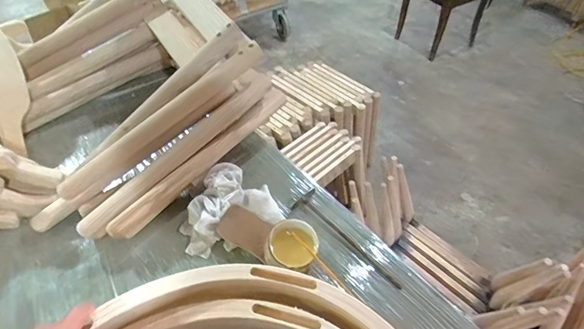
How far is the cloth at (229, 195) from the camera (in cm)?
65.0
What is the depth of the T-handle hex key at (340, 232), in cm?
63.7
